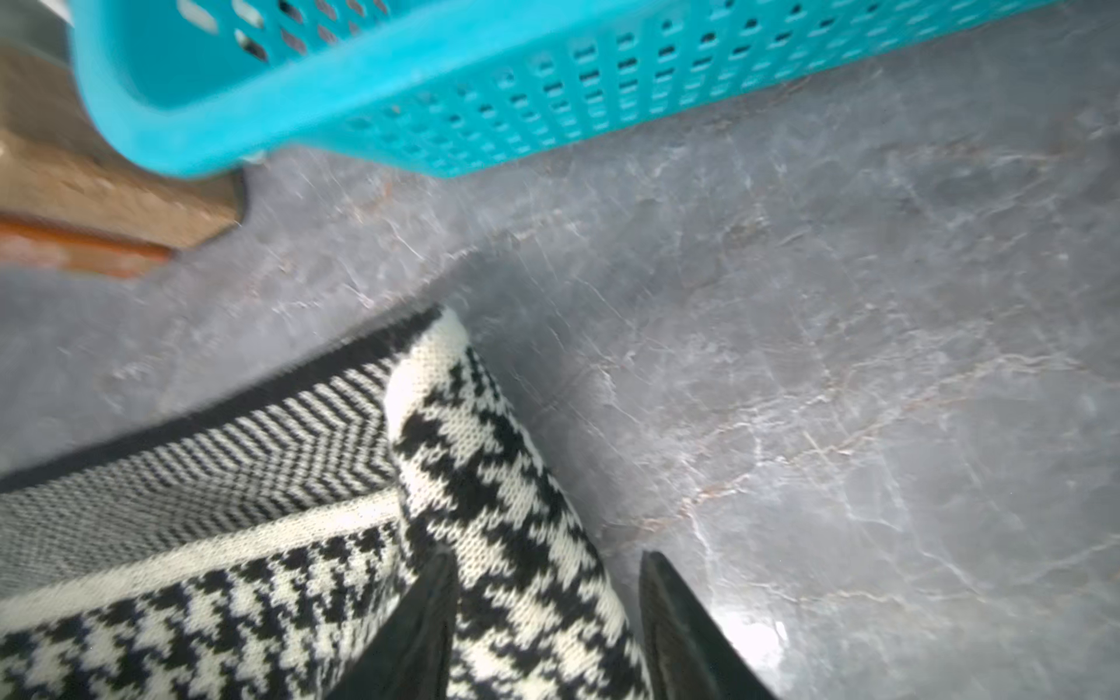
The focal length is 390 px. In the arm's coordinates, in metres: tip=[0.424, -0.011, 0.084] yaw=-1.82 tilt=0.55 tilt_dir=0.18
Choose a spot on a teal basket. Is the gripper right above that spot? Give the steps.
Teal basket: at (616, 71)
Going straight down, the gripper lands at: (596, 480)
Gap right in the image ≈ 0.014 m
Gap up in the image ≈ 0.125 m
Image right, in the arm's axes = (cos(yaw), sin(yaw)) = (cos(-1.82), sin(-1.82)) = (-0.247, -0.969)
Image up, in the arm's axes = (-sin(yaw), cos(yaw)) = (0.969, -0.247)
Move = gap right · image right + gap up · image up = 0.014 · (-0.247, -0.969) + 0.125 · (0.969, -0.247) = (0.118, -0.044) m
New position = tip + move = (0.424, -0.011) + (0.118, -0.044) = (0.542, -0.055) m
Length of the move = √(0.118² + (-0.044)²) = 0.126 m
Lined up (within 0.02 m)? 0.126 ≥ 0.02, so no
